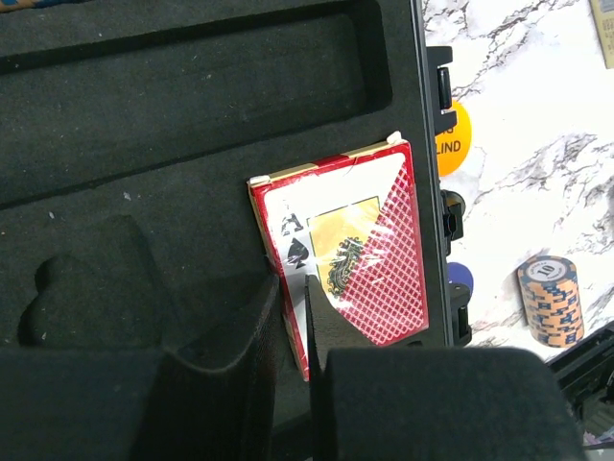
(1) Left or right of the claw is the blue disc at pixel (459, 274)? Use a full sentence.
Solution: To reach the blue disc at pixel (459, 274), the hand has to go right.
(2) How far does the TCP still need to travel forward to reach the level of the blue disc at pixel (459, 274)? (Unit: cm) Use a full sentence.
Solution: The approach-axis offset between the TCP and the blue disc at pixel (459, 274) is 7.7 centimeters.
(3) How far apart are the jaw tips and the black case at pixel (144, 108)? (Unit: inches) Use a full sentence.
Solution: Measured from the fingertips, the black case at pixel (144, 108) is 3.3 inches away.
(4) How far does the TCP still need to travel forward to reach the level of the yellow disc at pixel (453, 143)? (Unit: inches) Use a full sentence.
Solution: In the gripper's forward direction, the gap from the tips to the yellow disc at pixel (453, 143) measures 4.9 inches.
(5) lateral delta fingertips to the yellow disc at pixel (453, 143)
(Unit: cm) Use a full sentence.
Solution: For the fingers to line up with the yellow disc at pixel (453, 143), the hand should shift 10.1 centimeters right.
